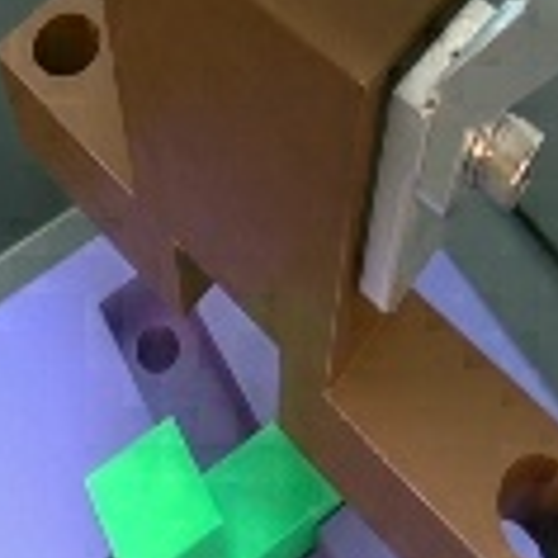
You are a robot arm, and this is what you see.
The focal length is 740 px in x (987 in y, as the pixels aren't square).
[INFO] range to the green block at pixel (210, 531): 20.9cm
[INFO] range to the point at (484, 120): 11.0cm
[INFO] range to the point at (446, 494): 15.1cm
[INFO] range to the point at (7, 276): 36.6cm
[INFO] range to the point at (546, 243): 38.3cm
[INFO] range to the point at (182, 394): 30.7cm
